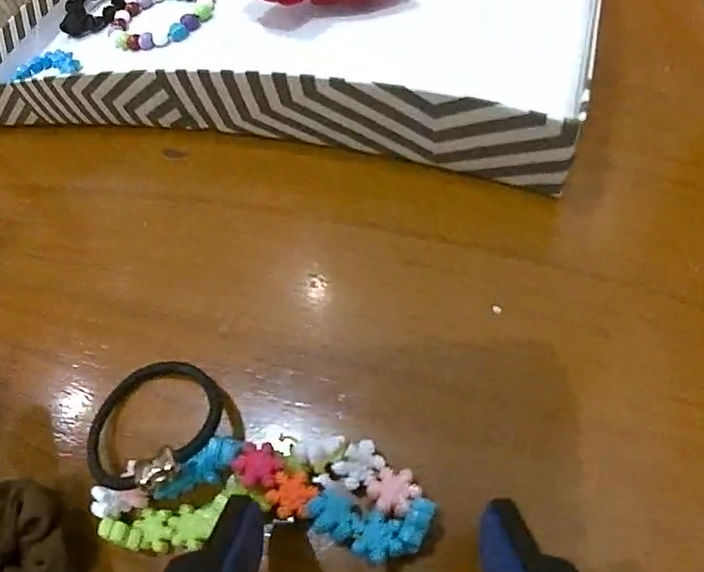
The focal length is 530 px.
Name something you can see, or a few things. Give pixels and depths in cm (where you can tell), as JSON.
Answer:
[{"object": "striped tray", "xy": [304, 117], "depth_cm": 17.9}, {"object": "black hair tie", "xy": [158, 423]}, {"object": "colourful flower bracelet", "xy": [304, 492]}]

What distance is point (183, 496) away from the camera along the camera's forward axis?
0.437 ft

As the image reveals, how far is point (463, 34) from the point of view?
0.713 ft

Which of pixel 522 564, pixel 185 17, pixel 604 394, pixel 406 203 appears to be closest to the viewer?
pixel 522 564

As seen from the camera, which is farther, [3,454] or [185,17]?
[185,17]

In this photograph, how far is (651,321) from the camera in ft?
0.463

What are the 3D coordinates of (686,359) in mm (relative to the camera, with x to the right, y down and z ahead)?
(99, 18, 133)

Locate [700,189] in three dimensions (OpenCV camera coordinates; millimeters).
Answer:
(128, -42, 164)

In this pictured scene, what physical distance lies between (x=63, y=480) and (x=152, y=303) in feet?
0.217

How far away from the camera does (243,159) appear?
0.648ft

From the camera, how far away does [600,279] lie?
0.151 m

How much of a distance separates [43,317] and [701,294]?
0.760 feet

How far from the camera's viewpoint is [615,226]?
0.525 ft

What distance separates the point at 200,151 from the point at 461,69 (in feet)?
0.365

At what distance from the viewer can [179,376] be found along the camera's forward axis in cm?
15.4

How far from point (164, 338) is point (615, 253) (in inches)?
5.81

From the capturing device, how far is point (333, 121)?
0.175 metres

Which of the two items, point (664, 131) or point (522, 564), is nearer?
point (522, 564)
